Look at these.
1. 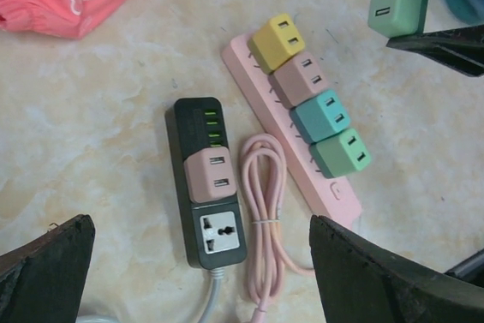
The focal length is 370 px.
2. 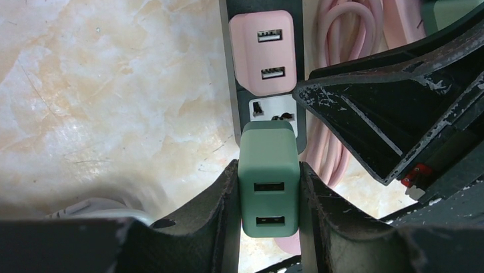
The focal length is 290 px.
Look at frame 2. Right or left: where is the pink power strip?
Right
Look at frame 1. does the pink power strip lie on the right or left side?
Right
